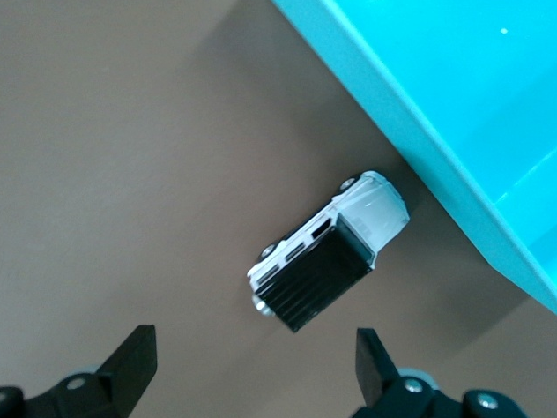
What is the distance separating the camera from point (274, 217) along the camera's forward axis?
0.889 feet

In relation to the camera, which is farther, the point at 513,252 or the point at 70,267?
the point at 70,267

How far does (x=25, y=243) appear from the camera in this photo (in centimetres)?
26.6

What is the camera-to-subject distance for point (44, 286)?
0.27 meters

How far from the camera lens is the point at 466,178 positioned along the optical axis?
0.17m

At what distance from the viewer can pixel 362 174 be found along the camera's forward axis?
9.89 inches

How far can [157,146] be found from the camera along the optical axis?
0.26 metres

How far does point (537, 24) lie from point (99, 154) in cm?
33.9

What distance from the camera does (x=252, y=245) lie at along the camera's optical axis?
27.5cm

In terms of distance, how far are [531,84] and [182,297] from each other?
32.1 centimetres

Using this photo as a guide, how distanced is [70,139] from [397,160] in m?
0.25

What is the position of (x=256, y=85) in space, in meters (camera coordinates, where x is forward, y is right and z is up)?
(0.250, -0.016, 0.090)

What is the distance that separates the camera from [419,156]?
22.3 cm

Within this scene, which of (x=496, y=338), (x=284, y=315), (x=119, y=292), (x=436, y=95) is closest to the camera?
(x=284, y=315)

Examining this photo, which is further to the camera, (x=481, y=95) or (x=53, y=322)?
(x=53, y=322)

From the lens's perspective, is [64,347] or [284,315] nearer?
[284,315]

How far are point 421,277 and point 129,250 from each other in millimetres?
241

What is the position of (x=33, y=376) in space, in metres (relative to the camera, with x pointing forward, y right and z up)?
(0.289, -0.209, -0.142)

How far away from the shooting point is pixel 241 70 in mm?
248

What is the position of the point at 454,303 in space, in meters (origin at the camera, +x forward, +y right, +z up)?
(0.292, 0.153, -0.082)

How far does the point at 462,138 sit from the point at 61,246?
32.6cm

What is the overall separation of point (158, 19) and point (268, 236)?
6.95 inches

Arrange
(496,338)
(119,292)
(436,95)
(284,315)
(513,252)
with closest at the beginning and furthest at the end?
(513,252)
(284,315)
(436,95)
(119,292)
(496,338)
